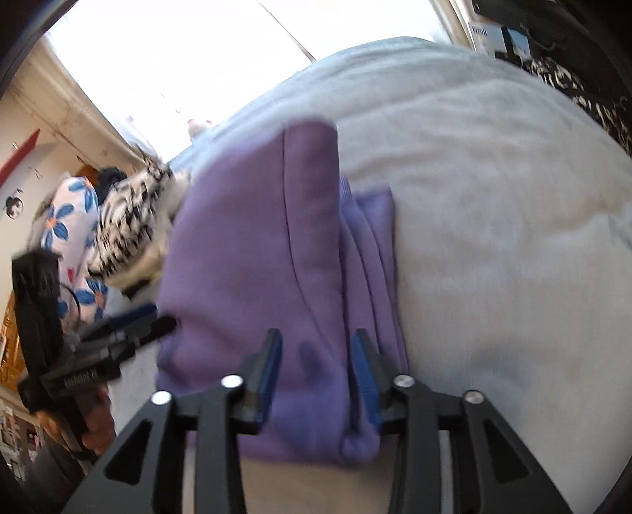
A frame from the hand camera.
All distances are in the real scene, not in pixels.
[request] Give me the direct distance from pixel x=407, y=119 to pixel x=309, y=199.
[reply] 28.5 centimetres
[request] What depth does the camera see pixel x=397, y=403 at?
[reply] 6.9 centimetres
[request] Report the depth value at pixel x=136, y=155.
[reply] 103.1 centimetres
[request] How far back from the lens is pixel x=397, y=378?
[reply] 7.6 centimetres
